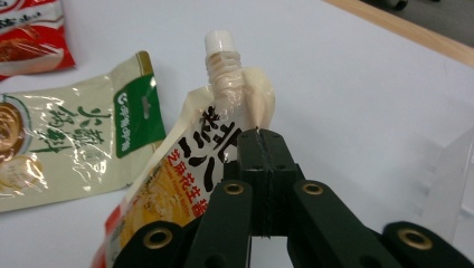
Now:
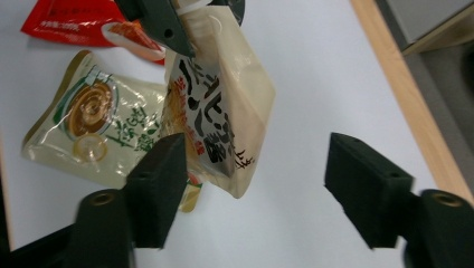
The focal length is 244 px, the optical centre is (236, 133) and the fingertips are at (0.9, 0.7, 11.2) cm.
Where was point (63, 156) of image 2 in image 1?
out of view
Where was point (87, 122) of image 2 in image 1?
[2, 149]
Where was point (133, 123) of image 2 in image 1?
[58, 124]
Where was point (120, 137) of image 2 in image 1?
[50, 145]
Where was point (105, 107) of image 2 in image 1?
[16, 125]
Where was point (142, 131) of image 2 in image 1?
[73, 127]
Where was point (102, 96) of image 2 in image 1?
[7, 117]
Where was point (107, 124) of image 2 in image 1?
[28, 140]
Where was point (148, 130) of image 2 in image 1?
[79, 124]
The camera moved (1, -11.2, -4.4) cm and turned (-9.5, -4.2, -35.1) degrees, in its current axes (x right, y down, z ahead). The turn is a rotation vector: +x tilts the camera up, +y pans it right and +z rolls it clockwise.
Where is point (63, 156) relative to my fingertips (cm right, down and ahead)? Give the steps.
Same point in image 1: out of view, so can't triangulate
Depth by eye ≈ 23.0 cm
Right of the camera ≈ -16.5 cm
Down from the camera ≈ 2.2 cm
From the fingertips = (right, down, depth) - fingertips = (-16.5, 2.2, 23.0) - (0.9, 0.7, 11.2) = (-17.4, 1.5, 11.8) cm
Between the fingers? no
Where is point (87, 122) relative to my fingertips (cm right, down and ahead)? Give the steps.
Same point in image 1: (2, 149)
Lens distortion: small
With the camera's turn undone = (2, 149) rotated by (9.5, 4.2, 35.1) degrees = (67, -20)
Parallax in y = -20 - 122 = -142 px
Pixels from centre = -20 - 133 = -153 px
Depth = (focal length × move down - pixels from centre × move ahead) / parallax = (244 × (-11.2) - (-153) × (-4.4)) / (-142) = (-2732.8 - 673.2) / (-142) = -3406 / (-142) = 24.0 cm
Right of the camera = (x - centre x) × depth / focal length = (87 - 236) × 24.0 / 244 = -14.7 cm
Down from the camera = (y - centre y) × depth / focal length = (122 - 133) × 24.0 / 244 = -1.1 cm
From the fingertips = (right, down, depth) - fingertips = (-14.7, -1.1, 24.0) - (0.9, 0.7, 11.2) = (-15.6, -1.8, 12.8) cm
Between the fingers? no
